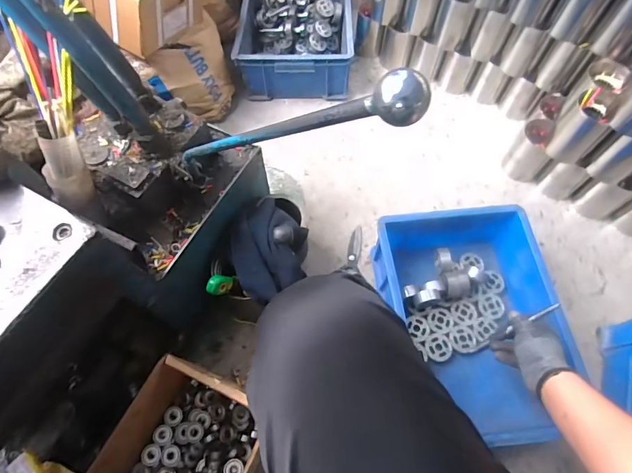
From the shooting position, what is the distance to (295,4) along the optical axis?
1.020 m

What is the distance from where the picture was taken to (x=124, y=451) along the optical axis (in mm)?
607

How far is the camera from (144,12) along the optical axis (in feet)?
2.422

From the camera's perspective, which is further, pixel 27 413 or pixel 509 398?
pixel 509 398

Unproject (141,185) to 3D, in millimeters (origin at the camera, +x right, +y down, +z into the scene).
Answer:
(-242, -72, 544)

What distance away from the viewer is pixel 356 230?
902mm

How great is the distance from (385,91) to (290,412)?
0.819 ft

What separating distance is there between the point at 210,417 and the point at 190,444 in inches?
2.03

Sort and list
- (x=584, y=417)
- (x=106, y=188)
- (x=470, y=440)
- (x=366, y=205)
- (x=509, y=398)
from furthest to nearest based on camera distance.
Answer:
(x=366, y=205) → (x=509, y=398) → (x=106, y=188) → (x=584, y=417) → (x=470, y=440)

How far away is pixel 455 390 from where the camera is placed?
0.767 metres

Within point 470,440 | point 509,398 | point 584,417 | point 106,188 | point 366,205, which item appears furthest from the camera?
point 366,205

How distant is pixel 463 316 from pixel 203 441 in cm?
53.9

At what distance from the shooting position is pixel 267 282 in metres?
0.664

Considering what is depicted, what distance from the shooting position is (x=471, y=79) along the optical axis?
1.025m

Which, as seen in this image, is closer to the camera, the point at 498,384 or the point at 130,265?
the point at 130,265

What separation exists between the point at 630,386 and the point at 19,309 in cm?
89.0

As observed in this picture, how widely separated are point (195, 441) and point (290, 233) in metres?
0.405

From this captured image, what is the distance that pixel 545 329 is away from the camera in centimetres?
58.8

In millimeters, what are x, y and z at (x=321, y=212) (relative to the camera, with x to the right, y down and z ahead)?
(15, -58, 928)

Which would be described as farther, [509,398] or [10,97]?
[509,398]

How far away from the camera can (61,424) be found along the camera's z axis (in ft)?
2.041

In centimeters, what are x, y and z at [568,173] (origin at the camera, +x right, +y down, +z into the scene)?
(56.9, -14.3, 86.2)

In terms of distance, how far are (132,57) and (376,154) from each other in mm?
608
